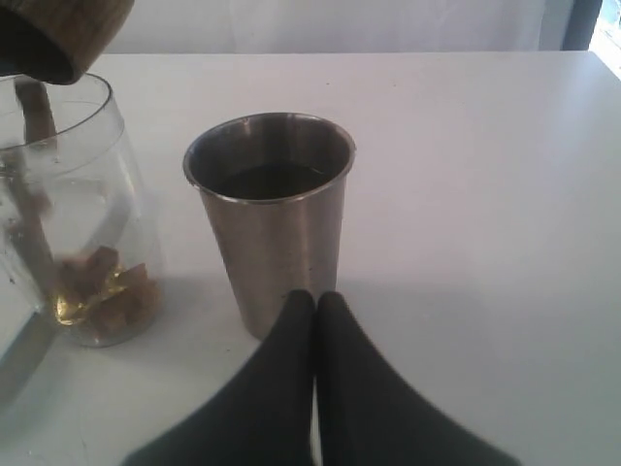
fingertips to the steel tumbler at x=273, y=218, forward component along the tool axis only, in m? Reply in plain English. -> The axial distance from the jaws to the steel tumbler at x=273, y=218 is 0.106 m.
Verify: TCP axis passes within 0.03 m of the steel tumbler at x=273, y=218. (Y/N) -> Y
